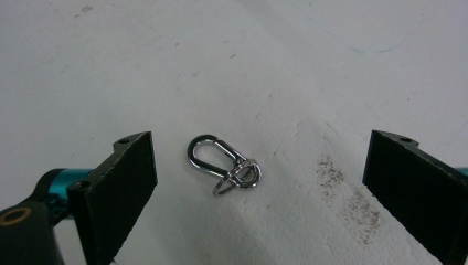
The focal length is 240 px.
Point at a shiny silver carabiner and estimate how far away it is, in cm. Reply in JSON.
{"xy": [231, 178], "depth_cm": 14.6}
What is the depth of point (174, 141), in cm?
16.0
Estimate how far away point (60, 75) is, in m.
0.175
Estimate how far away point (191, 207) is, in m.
0.144
